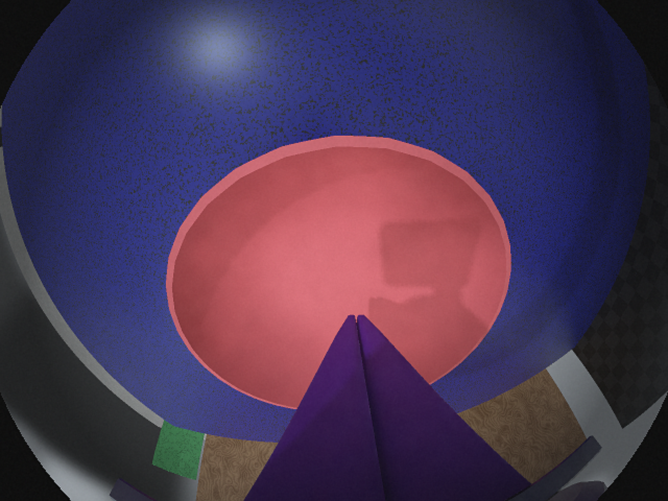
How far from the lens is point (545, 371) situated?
16.13 inches

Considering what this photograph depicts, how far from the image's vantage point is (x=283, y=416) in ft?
0.732

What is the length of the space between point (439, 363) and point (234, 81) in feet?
0.630

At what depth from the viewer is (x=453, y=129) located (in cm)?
8.9

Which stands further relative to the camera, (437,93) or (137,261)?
(137,261)

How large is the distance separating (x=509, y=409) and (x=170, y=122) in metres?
0.787

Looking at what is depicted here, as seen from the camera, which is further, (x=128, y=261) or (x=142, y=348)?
(x=142, y=348)

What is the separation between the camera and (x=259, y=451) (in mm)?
376

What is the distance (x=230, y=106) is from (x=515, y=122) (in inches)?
5.92

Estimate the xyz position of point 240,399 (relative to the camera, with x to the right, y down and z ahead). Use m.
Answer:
(-0.103, 0.164, 0.196)

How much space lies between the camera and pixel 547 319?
188 mm

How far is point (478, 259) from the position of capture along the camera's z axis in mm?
93

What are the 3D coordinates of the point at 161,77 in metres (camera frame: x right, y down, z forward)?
(-0.084, -0.084, 0.063)

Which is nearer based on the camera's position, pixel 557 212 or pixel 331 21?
pixel 331 21

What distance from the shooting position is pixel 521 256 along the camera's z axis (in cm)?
13.1

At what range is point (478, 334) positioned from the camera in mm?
105

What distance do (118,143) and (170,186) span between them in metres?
0.048
